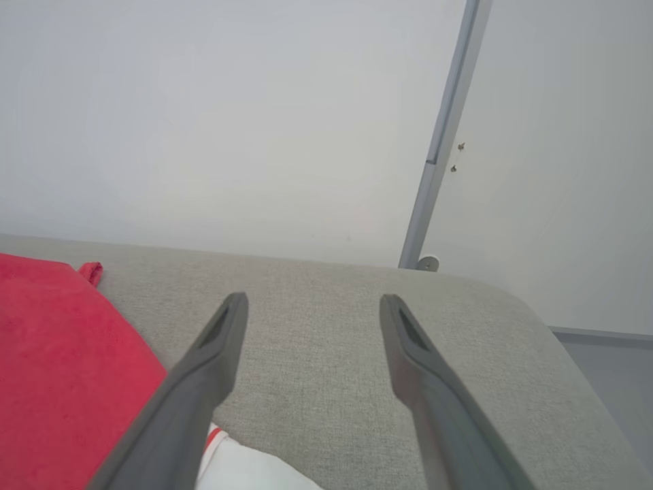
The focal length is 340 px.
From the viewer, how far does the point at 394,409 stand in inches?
10.67

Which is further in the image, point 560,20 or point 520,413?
point 560,20

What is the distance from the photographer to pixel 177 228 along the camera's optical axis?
0.581 metres

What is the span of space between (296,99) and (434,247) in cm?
39.7

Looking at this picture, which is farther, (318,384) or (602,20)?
(602,20)

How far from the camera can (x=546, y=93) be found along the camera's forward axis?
54.2cm

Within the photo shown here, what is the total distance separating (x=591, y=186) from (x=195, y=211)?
2.339 feet

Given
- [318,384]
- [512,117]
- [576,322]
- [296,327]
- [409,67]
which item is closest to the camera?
[318,384]

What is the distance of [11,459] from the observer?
0.585ft

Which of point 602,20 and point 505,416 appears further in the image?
point 602,20

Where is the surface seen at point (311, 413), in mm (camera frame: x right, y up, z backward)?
(-12, -129, -258)

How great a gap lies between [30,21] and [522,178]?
79.3cm

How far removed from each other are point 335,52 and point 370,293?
0.322 m

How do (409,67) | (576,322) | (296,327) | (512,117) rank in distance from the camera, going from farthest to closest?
(576,322)
(512,117)
(409,67)
(296,327)

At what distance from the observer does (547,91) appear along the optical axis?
0.540 metres

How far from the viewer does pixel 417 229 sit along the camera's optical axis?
65.7 centimetres

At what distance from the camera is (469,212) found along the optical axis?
0.654m

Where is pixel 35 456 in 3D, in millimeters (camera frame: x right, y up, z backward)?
(-171, -125, -184)

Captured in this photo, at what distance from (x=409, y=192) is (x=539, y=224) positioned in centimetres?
30.1

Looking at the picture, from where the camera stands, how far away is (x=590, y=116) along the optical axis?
56.4 cm

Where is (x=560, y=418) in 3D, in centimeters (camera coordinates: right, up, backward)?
(19.9, -14.8, -29.1)

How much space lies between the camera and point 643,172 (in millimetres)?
617
